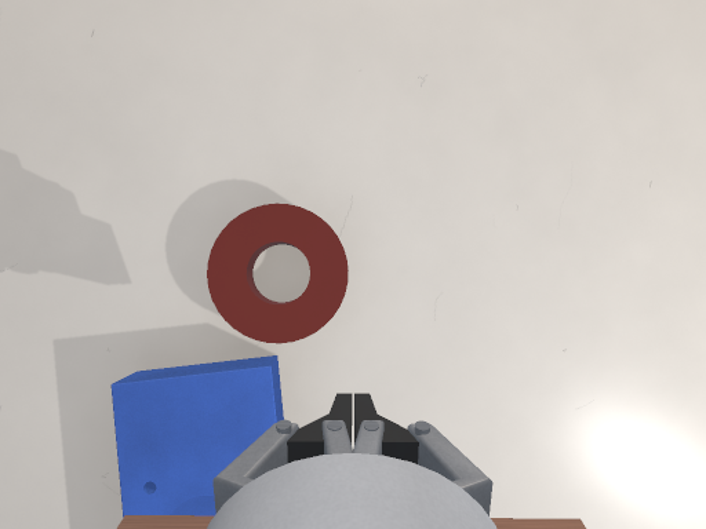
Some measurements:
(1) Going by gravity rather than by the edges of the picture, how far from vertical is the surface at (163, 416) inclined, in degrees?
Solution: About 90°.
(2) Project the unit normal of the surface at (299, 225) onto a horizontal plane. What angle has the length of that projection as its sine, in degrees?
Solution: About 0°.
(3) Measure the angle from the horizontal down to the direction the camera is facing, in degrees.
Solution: About 86°.
